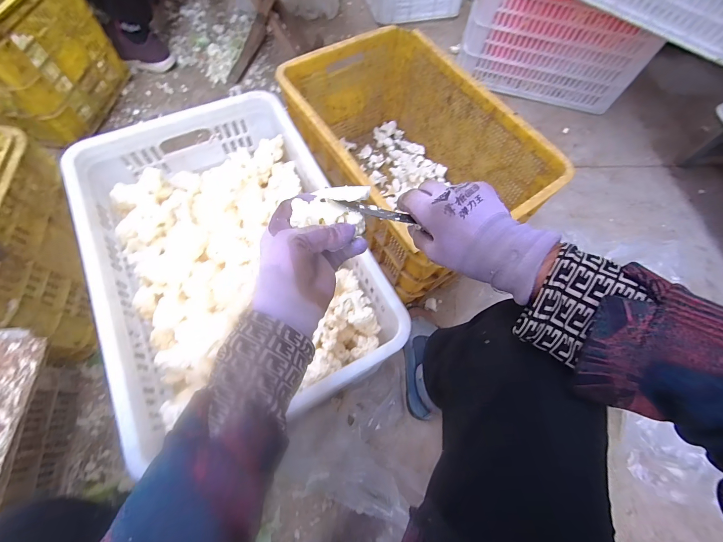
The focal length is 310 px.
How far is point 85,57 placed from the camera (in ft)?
2.94

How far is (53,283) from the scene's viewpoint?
22.41 inches

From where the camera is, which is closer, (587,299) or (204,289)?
(587,299)

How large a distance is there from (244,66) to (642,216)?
4.486 ft

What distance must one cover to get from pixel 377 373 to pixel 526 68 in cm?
111.2

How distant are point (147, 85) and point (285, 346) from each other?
124.3cm

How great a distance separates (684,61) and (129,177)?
6.058 feet

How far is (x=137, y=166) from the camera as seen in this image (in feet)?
1.92

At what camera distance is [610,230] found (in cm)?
86.8

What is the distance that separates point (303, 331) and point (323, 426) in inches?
15.13

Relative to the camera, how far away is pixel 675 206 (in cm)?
95.8

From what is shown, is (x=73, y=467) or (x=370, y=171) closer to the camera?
(x=73, y=467)

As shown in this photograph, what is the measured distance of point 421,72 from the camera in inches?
29.71

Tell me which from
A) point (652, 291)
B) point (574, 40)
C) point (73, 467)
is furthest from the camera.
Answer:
point (574, 40)

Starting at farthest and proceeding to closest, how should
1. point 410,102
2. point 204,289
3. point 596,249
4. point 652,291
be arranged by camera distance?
1. point 410,102
2. point 596,249
3. point 204,289
4. point 652,291

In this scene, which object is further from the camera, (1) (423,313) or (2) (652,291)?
(1) (423,313)

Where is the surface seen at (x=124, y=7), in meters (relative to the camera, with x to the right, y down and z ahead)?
(-0.740, -0.823, 0.963)

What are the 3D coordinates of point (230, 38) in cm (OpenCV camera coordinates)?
(-49.8, -88.3, 116.9)

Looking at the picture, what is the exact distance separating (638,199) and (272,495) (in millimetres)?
1275

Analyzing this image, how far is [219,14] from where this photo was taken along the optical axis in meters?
1.28

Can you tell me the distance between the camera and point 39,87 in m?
0.77

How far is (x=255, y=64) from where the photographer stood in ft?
3.65

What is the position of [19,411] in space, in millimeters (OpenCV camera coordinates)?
(-406, 166, 366)
